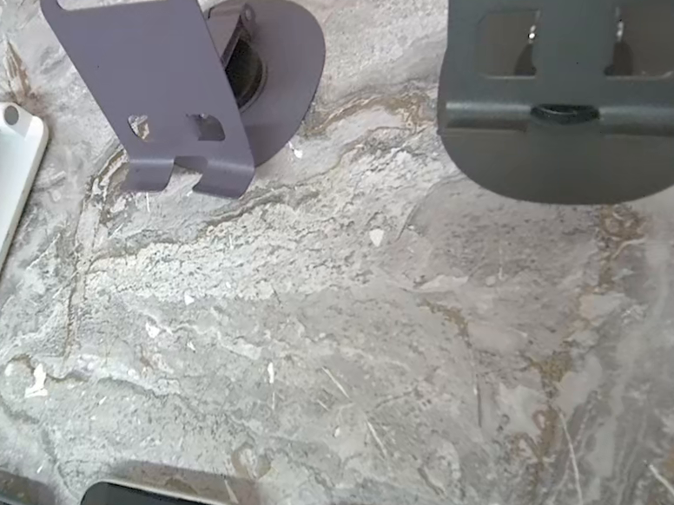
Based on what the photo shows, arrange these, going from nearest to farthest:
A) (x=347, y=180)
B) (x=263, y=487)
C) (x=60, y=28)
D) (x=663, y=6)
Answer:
(x=663, y=6) < (x=60, y=28) < (x=263, y=487) < (x=347, y=180)

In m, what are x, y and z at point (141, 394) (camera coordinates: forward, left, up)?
(0.219, 0.078, -0.052)

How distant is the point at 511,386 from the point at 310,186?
0.094m

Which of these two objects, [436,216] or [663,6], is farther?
[436,216]

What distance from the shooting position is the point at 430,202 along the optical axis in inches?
8.34

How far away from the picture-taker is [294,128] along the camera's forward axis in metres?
0.235

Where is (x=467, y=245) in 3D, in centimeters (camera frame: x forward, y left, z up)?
(20.4, -4.0, 0.3)

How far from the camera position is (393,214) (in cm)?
21.4

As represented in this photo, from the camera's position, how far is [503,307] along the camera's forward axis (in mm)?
196

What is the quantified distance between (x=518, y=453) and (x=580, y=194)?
0.250 ft

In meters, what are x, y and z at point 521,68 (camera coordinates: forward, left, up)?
(0.163, -0.046, 0.046)

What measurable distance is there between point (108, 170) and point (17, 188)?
0.049m

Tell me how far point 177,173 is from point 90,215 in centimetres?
6.0

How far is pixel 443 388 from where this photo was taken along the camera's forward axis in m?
0.193

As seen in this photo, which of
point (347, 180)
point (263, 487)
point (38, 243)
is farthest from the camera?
point (38, 243)

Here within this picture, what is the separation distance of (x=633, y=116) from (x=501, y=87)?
0.099 ft

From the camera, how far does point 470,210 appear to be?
208mm

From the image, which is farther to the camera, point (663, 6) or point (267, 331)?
point (267, 331)

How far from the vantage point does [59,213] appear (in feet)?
0.848

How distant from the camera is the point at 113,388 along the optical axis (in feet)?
0.734

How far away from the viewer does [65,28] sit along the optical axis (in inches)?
6.95

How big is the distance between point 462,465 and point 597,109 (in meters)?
0.100
